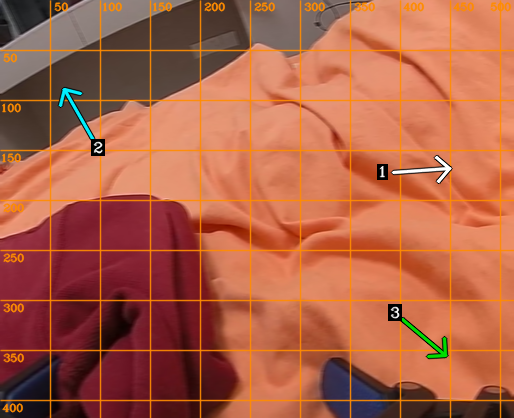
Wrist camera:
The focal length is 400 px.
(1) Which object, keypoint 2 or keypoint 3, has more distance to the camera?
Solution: keypoint 2
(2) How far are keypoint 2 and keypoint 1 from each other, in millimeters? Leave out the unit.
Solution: 2338
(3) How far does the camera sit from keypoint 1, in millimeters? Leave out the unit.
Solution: 241
